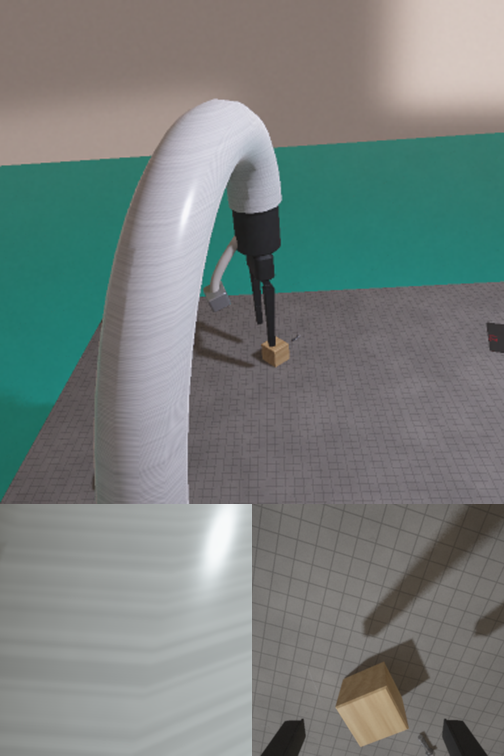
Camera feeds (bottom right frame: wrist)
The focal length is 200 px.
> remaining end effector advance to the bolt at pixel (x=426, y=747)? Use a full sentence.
The axial distance from the jaws to the bolt at pixel (x=426, y=747) is 4.9cm.
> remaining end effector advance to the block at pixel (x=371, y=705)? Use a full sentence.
The axial distance from the jaws to the block at pixel (x=371, y=705) is 2.2cm.
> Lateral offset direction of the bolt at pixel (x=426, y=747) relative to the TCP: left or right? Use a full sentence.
Relative to my fingers, the bolt at pixel (x=426, y=747) is on my right.
